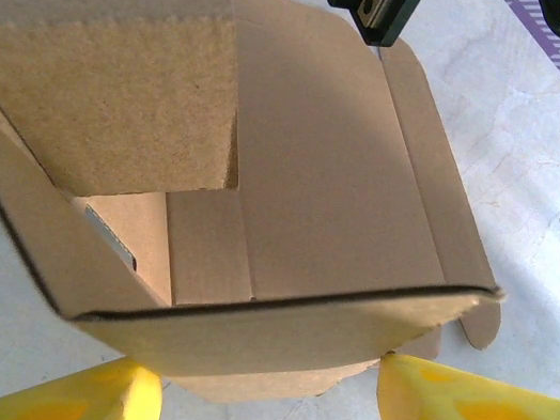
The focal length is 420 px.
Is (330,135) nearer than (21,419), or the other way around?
(21,419)

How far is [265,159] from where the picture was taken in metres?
0.250

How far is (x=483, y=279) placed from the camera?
291 millimetres

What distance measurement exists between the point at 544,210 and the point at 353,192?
20.3cm

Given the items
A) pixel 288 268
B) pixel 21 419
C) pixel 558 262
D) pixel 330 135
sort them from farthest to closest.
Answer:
pixel 558 262
pixel 330 135
pixel 288 268
pixel 21 419

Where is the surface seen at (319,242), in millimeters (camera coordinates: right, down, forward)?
(22, 18, 241)

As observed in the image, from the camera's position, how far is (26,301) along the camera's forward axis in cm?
16.8

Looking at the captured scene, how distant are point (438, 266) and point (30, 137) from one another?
255mm

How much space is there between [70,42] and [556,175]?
442 millimetres

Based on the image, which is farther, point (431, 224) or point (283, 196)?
point (431, 224)

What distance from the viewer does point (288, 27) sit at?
12.07 inches

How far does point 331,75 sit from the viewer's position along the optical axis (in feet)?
0.997

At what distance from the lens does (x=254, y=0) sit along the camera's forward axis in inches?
11.98

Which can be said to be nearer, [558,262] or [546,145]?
[558,262]

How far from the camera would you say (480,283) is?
0.287 meters

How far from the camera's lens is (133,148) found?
0.243 ft

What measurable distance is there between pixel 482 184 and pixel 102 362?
301mm

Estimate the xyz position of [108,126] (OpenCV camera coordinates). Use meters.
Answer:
(-0.028, -0.014, 0.068)

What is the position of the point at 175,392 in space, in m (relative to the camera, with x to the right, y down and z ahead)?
(-0.045, 0.079, 0.179)

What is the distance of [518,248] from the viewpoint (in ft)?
1.065

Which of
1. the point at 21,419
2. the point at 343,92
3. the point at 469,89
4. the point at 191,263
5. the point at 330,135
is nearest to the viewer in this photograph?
the point at 21,419

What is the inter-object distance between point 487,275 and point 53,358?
0.888ft

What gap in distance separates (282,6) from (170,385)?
0.269 meters
